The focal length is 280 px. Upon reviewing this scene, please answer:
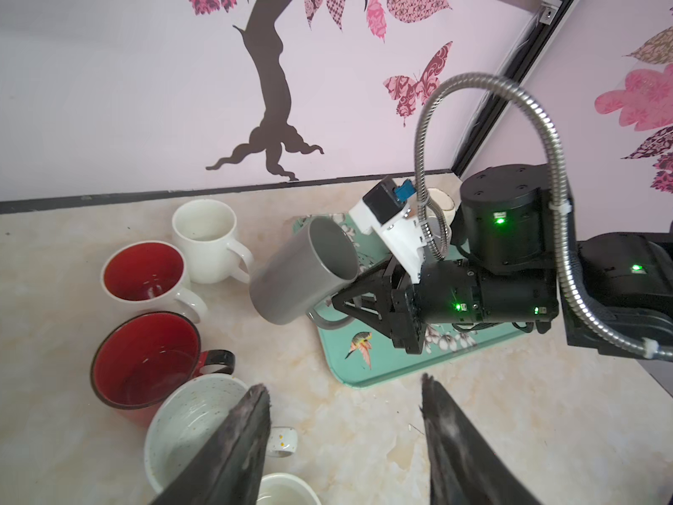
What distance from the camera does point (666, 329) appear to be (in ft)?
0.552

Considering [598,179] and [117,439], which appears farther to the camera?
[598,179]

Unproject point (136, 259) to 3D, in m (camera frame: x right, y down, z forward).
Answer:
(-0.246, 0.008, 0.355)

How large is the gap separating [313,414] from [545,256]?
1.001 ft

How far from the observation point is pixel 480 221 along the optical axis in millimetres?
208

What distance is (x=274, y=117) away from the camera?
0.549 m

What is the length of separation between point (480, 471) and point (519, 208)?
174mm

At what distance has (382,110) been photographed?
654 mm

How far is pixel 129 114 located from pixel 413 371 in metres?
0.567

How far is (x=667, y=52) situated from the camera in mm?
497

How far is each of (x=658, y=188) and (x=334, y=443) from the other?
75.1 centimetres

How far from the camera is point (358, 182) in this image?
0.694 meters

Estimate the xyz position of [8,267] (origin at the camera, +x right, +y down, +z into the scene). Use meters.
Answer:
(-0.426, 0.018, 0.378)

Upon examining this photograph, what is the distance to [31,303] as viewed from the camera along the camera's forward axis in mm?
359

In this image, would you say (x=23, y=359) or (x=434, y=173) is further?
(x=434, y=173)

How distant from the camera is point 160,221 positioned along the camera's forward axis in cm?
47.8

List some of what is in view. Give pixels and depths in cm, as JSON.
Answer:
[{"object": "speckled mug", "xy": [192, 419], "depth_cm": 30.8}, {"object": "red mug", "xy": [144, 274], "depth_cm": 37.1}, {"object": "white mug", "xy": [206, 245], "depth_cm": 36.9}, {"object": "grey mug", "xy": [301, 279], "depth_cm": 29.0}]
